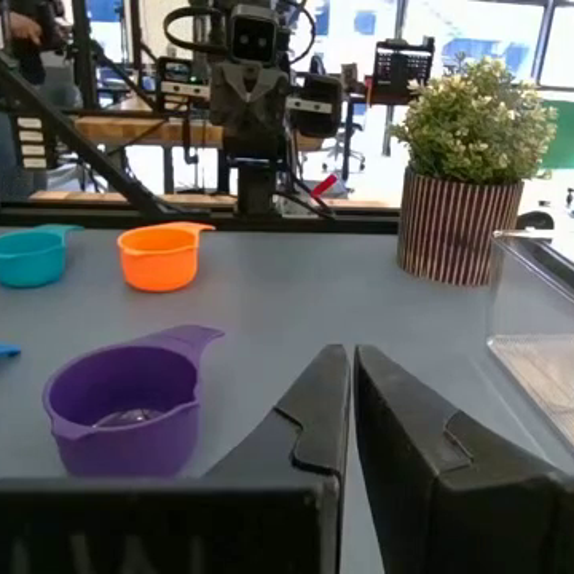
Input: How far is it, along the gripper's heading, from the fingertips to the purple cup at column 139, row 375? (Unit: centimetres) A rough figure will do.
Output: 19 centimetres
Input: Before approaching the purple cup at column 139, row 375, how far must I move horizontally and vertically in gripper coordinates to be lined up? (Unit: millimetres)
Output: 115 millimetres to the left and 107 millimetres down
